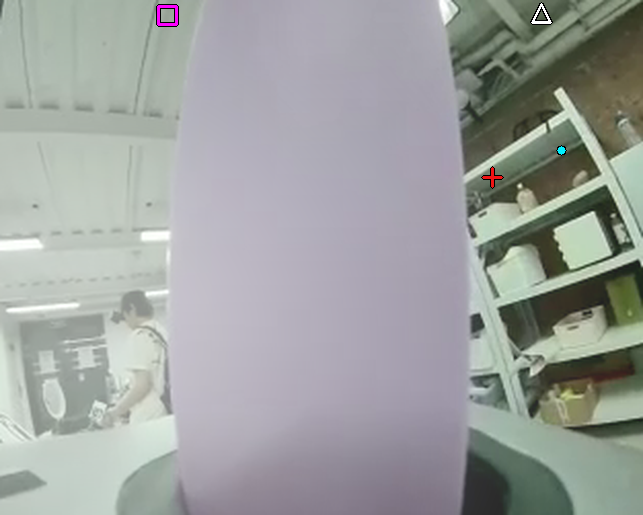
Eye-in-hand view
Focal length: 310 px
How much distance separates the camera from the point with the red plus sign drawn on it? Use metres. 2.06
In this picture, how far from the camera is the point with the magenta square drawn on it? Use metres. 1.41
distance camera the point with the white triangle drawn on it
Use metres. 1.71
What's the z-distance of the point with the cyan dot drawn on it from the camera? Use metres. 1.87
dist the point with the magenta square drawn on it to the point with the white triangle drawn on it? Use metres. 2.72
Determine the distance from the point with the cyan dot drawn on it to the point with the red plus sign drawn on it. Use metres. 0.61
